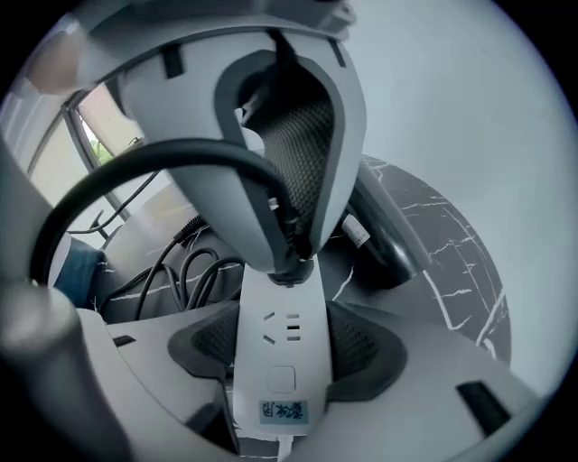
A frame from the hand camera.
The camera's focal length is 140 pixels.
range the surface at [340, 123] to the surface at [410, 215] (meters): 0.20
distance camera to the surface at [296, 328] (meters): 0.06
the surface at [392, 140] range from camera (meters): 0.31
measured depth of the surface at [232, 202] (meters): 0.05
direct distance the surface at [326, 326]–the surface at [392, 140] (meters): 0.50
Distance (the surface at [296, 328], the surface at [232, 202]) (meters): 0.07
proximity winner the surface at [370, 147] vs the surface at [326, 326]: surface at [326, 326]
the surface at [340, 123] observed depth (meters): 0.06
